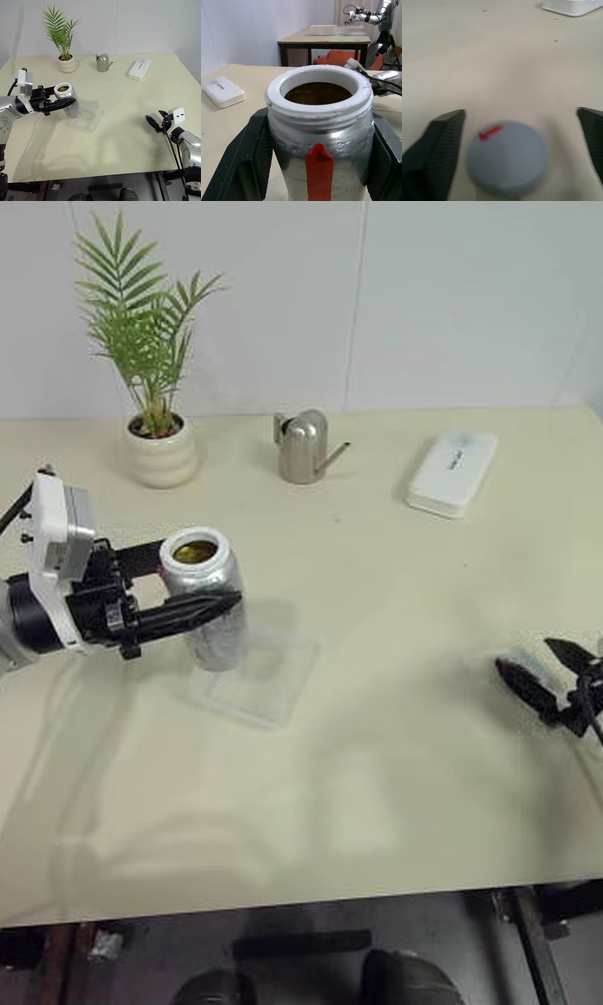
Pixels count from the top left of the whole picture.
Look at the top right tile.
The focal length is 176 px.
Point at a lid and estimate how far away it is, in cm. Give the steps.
Position in the image: (507, 158)
Endpoints: (466, 155), (547, 163)
Size in pixels = √((547 − 466)² + (163 − 155)²) = 81 px
True size ≈ 4.4 cm
Distance = focal length × true size ÷ size in pixels = 176 × 4.4 ÷ 81 = 9.6 cm
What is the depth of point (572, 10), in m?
0.28
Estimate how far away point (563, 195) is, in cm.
8.8
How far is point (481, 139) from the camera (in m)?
0.10
